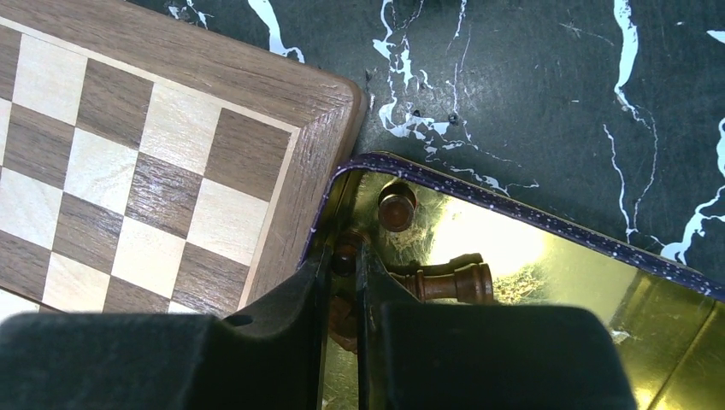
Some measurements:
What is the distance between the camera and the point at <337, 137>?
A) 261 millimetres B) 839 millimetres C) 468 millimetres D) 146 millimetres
D
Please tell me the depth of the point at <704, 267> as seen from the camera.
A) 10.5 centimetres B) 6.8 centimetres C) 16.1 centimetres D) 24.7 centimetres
C
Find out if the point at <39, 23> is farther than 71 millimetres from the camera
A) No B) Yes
B
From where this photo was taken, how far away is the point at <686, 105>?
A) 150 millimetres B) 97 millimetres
A
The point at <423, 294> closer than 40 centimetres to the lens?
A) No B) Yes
B
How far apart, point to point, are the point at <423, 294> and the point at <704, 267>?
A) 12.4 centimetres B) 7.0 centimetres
A
